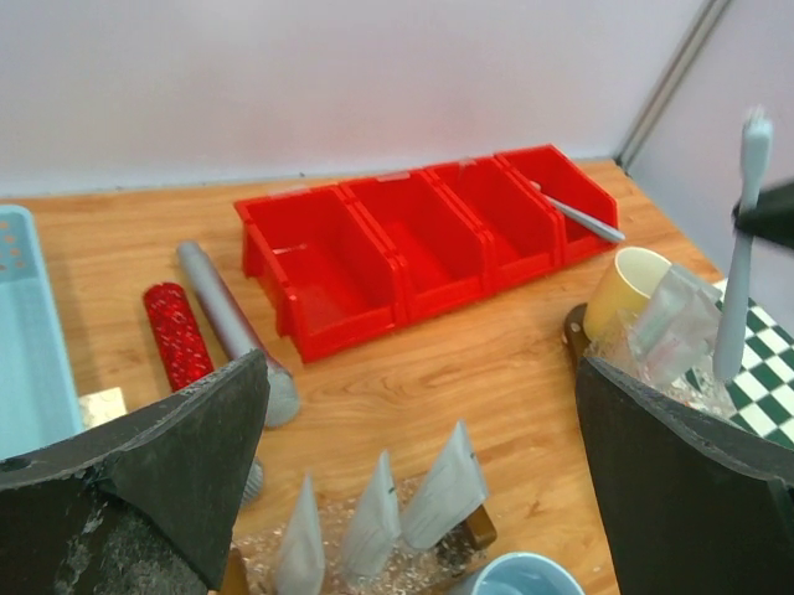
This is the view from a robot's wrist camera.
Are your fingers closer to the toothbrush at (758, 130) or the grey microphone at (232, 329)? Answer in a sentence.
Comparing distances from the fingertips to the toothbrush at (758, 130) and to the grey microphone at (232, 329), the shorter one belongs to the toothbrush.
